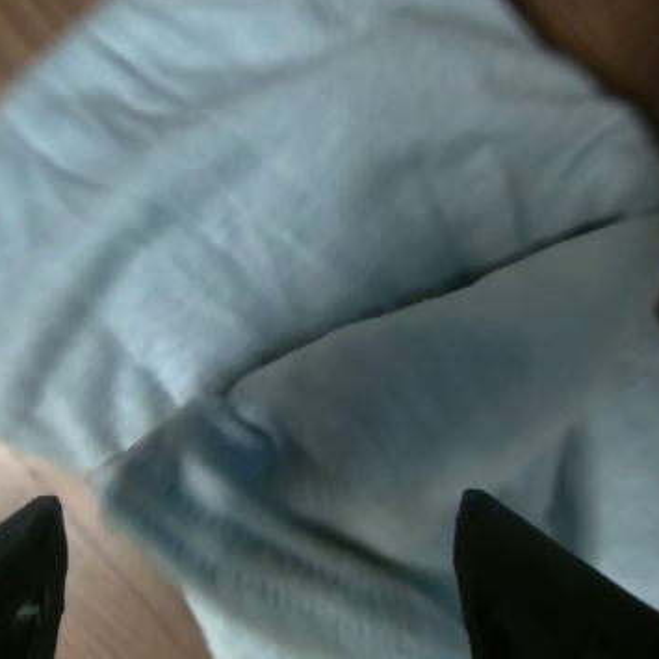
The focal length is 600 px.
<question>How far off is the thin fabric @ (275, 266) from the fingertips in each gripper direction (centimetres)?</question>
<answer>The fingertips need to go 1 centimeter to the right, 1 centimeter up and 9 centimeters forward.</answer>
